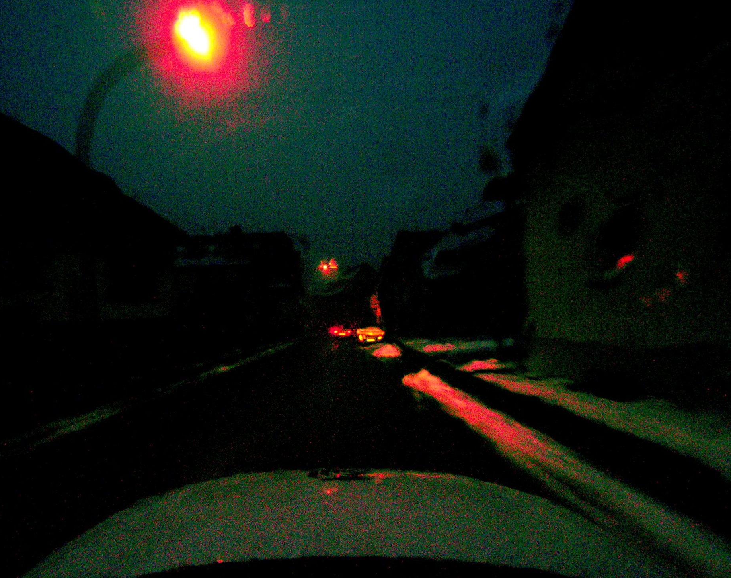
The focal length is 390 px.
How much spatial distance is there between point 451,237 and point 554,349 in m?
23.0

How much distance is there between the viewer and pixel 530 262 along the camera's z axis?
944 centimetres

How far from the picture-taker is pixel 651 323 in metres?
6.63

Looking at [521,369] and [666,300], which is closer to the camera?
[666,300]

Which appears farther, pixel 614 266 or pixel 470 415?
pixel 614 266

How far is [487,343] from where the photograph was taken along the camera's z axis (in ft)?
57.8

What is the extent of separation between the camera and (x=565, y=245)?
838cm

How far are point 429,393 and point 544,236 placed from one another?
4.26 m

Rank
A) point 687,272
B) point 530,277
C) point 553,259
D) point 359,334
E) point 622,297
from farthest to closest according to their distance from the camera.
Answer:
1. point 359,334
2. point 530,277
3. point 553,259
4. point 622,297
5. point 687,272

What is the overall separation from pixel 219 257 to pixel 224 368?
83.8 ft

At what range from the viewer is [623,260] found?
7.39 meters

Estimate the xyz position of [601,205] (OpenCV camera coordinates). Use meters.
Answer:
(4.26, -1.47, 7.63)

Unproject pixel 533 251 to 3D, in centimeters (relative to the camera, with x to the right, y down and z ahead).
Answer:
(378, -81, 931)

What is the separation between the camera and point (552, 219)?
875 centimetres

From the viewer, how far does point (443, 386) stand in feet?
26.8

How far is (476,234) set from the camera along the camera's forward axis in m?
27.4

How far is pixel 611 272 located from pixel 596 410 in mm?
2976

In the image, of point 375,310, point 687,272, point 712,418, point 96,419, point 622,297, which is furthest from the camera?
point 375,310

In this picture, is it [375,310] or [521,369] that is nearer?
[521,369]

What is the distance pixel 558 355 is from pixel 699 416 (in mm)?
3386

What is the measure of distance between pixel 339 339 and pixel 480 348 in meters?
17.8

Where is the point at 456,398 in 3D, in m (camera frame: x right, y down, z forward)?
(1.56, 1.93, 6.83)

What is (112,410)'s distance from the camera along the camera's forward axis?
6.23m
